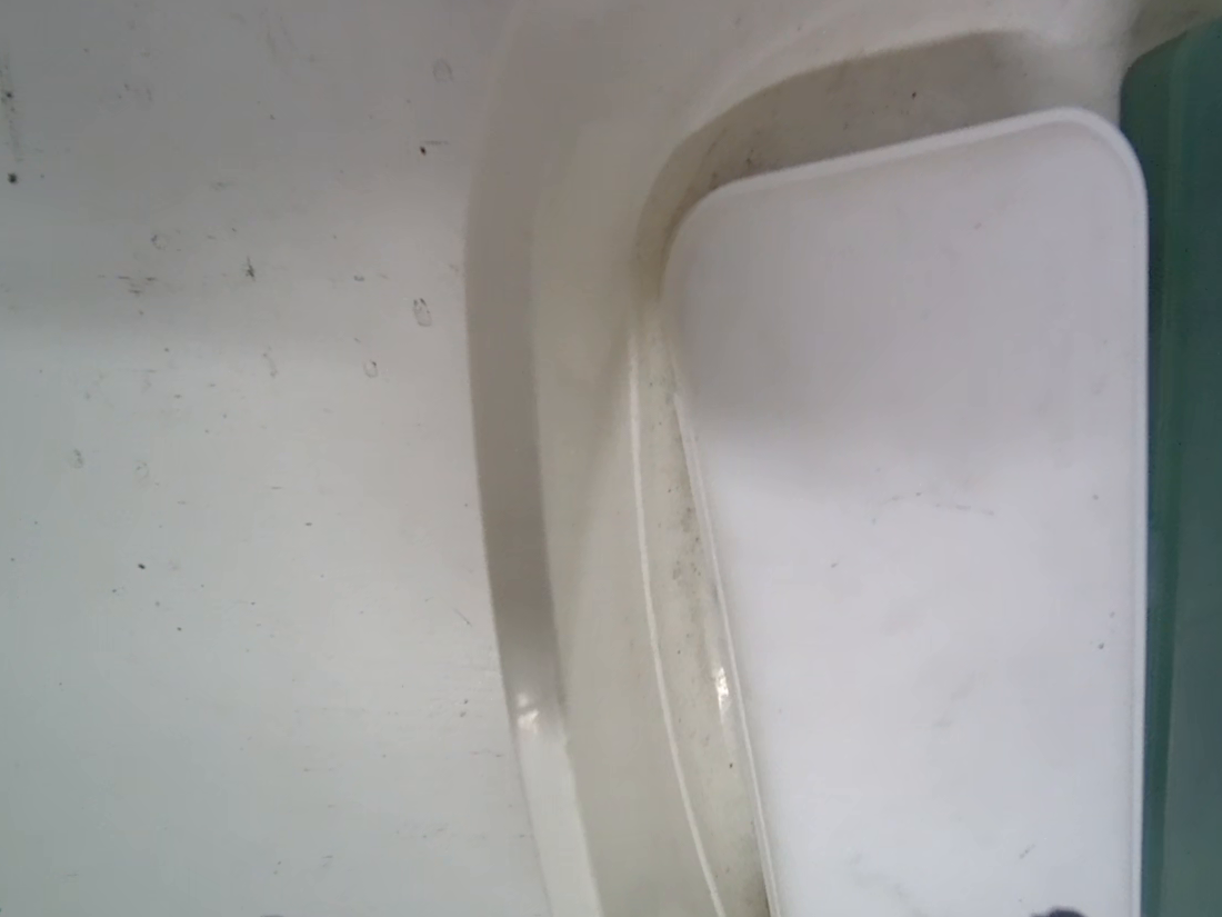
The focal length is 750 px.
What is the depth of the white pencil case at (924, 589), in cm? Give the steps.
Physical size ≈ 9.1 cm
Edge pixels: (717, 625), (1145, 552)
Size in pixels = √((1145 - 717)² + (625 - 552)²) = 434 px
Distance from the camera = focal length · physical size / size in pixels = 750 · 9.1 / 434 = 15.7 cm
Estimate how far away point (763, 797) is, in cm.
16.9
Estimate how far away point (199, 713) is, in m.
0.194
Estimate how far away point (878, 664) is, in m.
0.161
